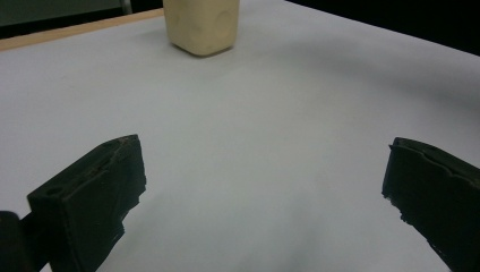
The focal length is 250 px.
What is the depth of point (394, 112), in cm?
27.8
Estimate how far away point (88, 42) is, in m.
0.348
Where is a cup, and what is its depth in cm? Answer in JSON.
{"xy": [200, 25], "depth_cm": 30.6}
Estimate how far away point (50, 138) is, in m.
0.206
